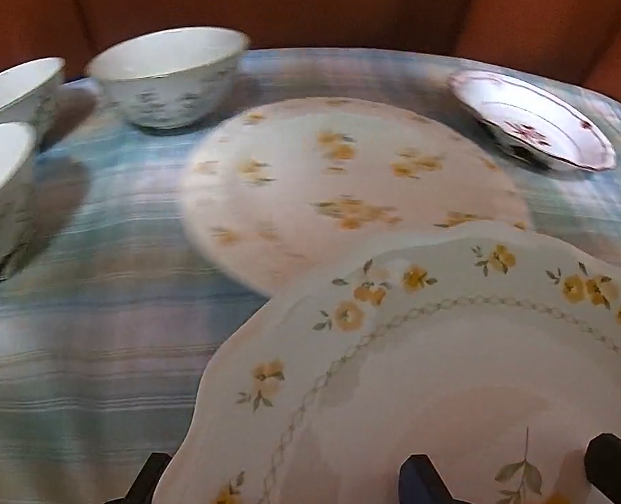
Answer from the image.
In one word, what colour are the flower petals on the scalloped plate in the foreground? Yellow
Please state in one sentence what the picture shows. The picture shows floral plates, bowls and a small dish on a plaid cloth, viewed from a camera mounted near a gripper.
When you look at this picture and think about how far things are from the camera, which would you say is nearer, point (x=86, y=340) or the big plate located at (x=457, y=420)? The big plate located at (x=457, y=420) is the nearer one.
Of the plaid cloth located at (x=9, y=365) and the pink-rimmed dish located at (x=536, y=124), which lies nearer to the camera? I'd say the plaid cloth.
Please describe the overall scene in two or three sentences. Several pieces of floral-patterned tableware are arranged on a plaid cloth, with bowls on the left, a small dish at the upper right and a round flowered piece in the middle. A scalloped plate decorated with flowers occupies the lower right foreground, close to the camera. Dark gripper parts are visible along the bottom edge, and a reddish-brown surface lies behind the cloth.
